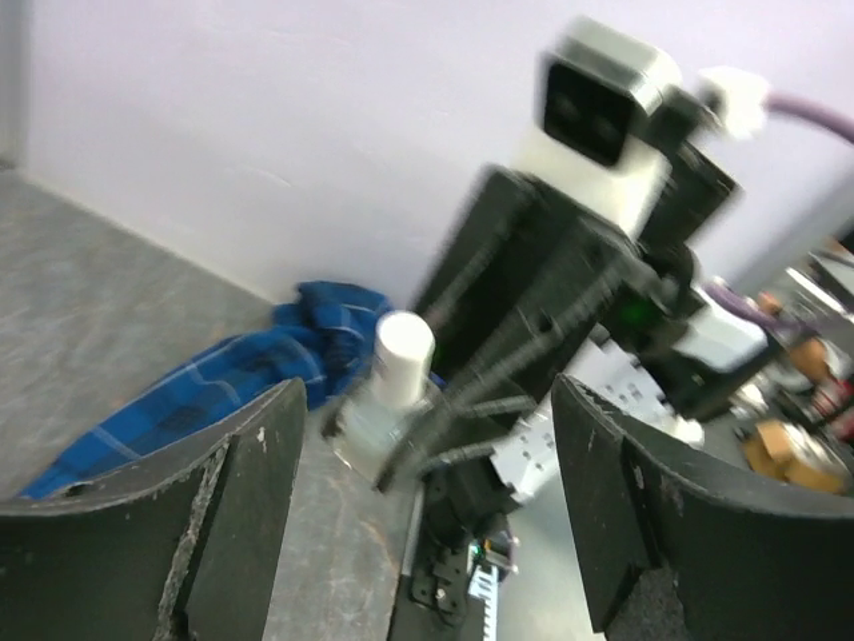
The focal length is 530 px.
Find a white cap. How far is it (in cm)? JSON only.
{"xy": [404, 346], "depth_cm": 15.2}
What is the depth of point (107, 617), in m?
0.063
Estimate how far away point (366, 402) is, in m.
0.174
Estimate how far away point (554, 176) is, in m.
0.217
